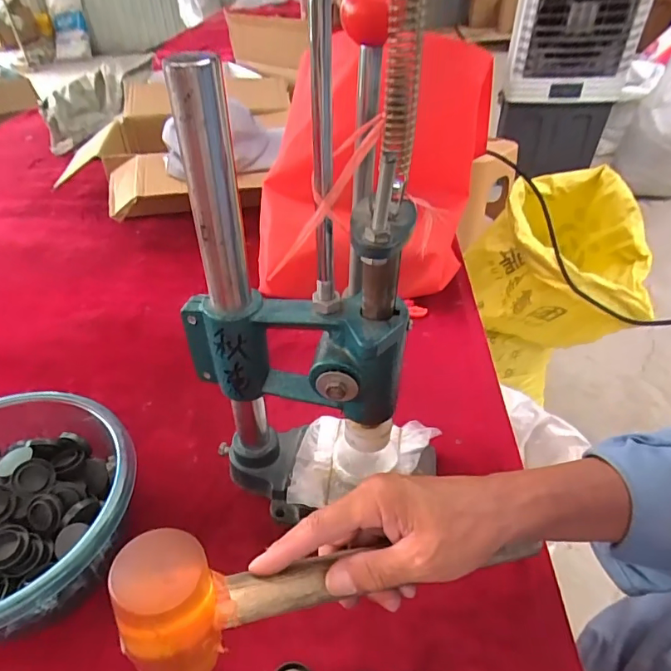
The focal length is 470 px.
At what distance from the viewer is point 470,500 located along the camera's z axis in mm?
279

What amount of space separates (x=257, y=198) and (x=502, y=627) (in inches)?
30.78

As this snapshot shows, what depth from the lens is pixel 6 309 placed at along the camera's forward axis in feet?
2.262

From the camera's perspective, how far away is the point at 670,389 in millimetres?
1684

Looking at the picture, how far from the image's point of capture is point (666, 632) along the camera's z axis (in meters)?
0.418

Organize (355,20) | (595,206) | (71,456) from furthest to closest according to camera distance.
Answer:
(595,206), (71,456), (355,20)

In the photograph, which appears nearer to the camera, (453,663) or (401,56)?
(401,56)

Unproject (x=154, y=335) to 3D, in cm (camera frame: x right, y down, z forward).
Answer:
(-25.2, 0.2, 63.3)

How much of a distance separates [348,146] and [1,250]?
85.1cm

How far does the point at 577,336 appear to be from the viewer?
116.1 centimetres

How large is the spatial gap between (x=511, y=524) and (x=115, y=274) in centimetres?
70.3

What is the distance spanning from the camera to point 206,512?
427 millimetres

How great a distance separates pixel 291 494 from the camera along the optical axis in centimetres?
38.6

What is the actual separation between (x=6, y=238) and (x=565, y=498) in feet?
3.280

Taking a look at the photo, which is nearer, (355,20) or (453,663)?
(355,20)

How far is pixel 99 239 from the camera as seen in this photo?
2.866ft

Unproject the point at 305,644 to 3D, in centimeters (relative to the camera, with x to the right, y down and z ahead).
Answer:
(-2.4, 23.5, 33.4)

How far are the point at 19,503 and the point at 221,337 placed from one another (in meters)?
0.236

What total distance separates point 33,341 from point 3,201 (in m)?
0.588

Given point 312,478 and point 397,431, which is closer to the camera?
point 312,478

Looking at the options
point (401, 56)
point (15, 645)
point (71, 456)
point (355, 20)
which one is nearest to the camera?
point (401, 56)

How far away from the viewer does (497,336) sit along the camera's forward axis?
4.062ft

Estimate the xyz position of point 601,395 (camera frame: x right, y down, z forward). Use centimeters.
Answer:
(87.6, 21.0, 161.2)
